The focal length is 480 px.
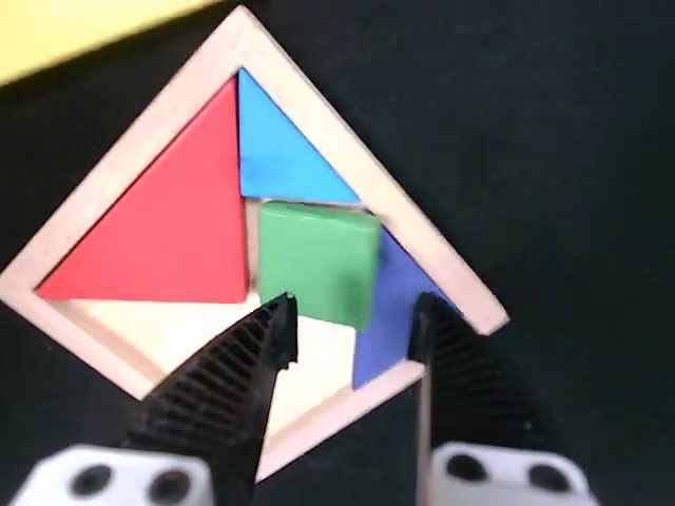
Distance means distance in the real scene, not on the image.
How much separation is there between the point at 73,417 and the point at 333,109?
16.1cm

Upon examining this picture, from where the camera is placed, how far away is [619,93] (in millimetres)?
138

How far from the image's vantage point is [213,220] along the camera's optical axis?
0.482 feet

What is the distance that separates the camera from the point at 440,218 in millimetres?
155

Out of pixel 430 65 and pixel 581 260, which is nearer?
pixel 430 65

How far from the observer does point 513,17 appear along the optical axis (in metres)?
0.129

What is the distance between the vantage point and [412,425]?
0.194m

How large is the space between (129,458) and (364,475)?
0.508 feet

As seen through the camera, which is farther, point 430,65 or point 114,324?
point 114,324

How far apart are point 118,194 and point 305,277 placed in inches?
2.41

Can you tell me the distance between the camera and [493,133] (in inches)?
5.63

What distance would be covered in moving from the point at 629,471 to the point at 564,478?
6.83 inches

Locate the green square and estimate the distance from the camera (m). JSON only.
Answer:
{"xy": [317, 265], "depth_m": 0.147}

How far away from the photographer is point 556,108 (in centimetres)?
14.0

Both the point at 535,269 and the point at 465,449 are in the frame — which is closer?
the point at 465,449

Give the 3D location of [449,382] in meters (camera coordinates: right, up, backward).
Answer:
(0.024, -0.027, -0.096)

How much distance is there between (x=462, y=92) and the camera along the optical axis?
0.138 metres

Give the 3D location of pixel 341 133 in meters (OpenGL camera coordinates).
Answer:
(0.003, 0.032, -0.136)
